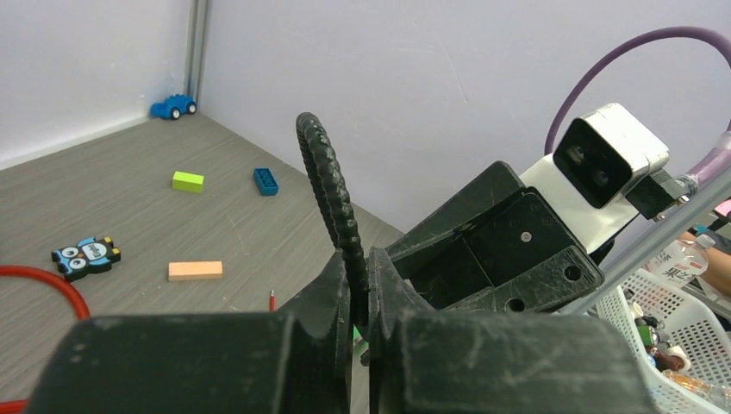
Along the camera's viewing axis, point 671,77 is 563 mm out.
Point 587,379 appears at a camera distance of 31 mm.
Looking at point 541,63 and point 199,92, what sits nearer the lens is point 541,63.
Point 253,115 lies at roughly 883 mm from the camera.
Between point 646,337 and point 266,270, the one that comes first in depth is point 266,270.
